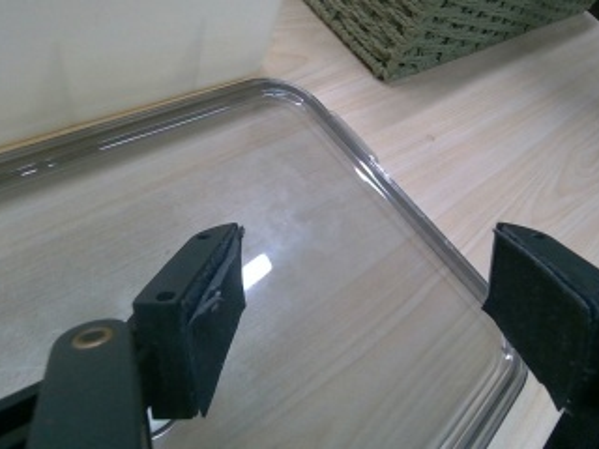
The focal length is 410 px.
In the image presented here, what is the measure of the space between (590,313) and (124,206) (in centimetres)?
16.4

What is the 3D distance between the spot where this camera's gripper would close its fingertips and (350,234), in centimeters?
8.5

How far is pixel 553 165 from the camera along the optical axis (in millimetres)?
279

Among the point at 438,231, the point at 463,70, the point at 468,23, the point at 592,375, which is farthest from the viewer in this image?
the point at 463,70

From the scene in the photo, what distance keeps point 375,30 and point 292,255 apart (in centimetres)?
16.1

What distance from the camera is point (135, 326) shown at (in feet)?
0.235

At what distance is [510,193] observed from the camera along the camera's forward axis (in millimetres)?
249

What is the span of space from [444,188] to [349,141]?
0.063 meters

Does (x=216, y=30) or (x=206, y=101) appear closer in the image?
(x=216, y=30)

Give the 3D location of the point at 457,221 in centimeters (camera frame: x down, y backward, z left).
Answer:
(-0.2, -22.4, -9.0)

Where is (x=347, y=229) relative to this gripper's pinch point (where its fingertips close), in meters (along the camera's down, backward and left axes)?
(-0.005, -0.086, -0.006)

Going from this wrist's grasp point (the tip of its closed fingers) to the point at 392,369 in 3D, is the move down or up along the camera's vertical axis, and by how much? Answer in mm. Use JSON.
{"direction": "down", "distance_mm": 54}

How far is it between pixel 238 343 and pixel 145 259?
0.049m

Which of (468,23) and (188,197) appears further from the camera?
(468,23)

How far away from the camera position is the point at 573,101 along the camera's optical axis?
13.25 inches

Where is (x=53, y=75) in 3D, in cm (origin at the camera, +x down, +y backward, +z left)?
(-5.4, -15.4, 8.9)

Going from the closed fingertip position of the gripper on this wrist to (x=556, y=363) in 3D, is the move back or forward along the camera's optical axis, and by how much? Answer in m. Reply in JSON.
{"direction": "back", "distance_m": 0.044}

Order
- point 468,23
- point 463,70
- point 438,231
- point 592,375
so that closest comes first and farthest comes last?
point 592,375 → point 438,231 → point 468,23 → point 463,70

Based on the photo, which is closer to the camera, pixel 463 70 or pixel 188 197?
pixel 188 197

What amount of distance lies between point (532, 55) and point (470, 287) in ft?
0.899

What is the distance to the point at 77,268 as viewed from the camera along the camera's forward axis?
0.510 feet

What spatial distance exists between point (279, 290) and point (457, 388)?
0.088 metres

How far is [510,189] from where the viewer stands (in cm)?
25.2

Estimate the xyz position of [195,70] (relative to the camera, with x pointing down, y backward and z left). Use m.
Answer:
(-0.073, -0.197, 0.049)

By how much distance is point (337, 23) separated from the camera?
0.272 m

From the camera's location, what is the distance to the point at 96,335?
0.070m

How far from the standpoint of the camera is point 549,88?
335 mm
